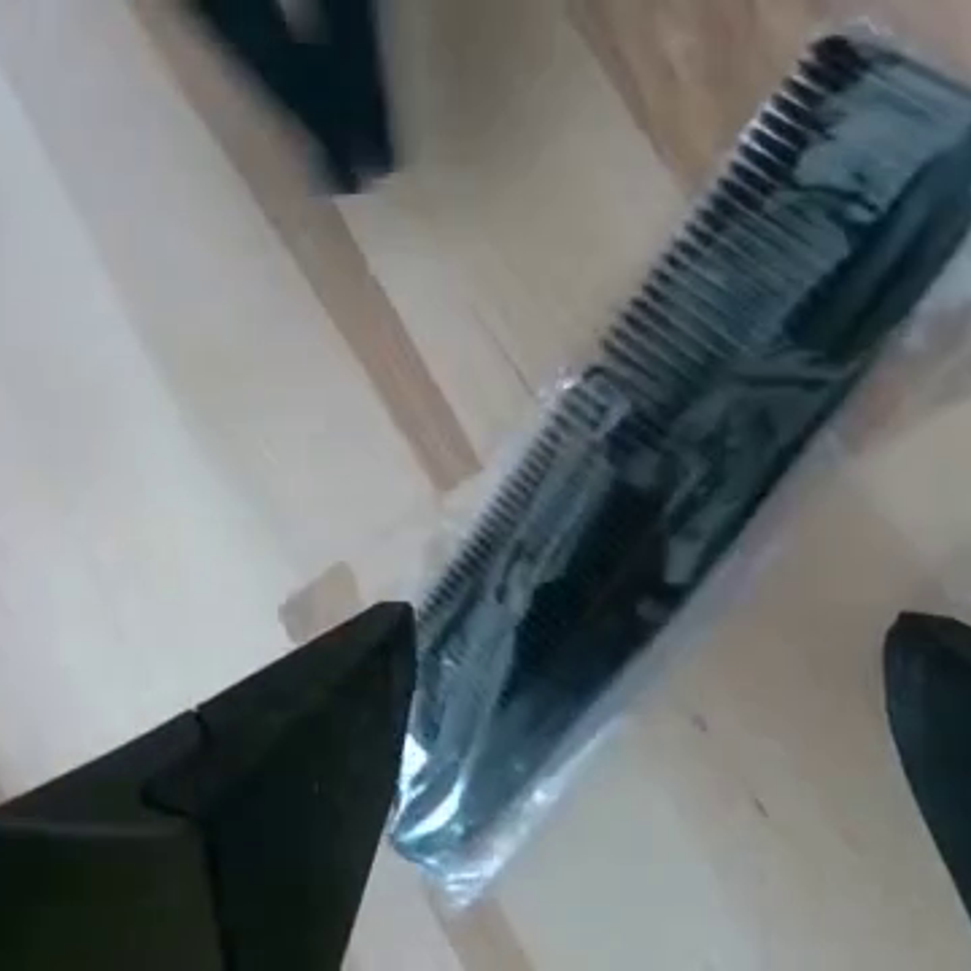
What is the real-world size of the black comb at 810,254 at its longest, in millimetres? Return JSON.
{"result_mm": 120}
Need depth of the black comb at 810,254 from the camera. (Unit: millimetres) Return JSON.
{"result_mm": 108}
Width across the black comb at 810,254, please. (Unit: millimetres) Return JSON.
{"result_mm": 30}
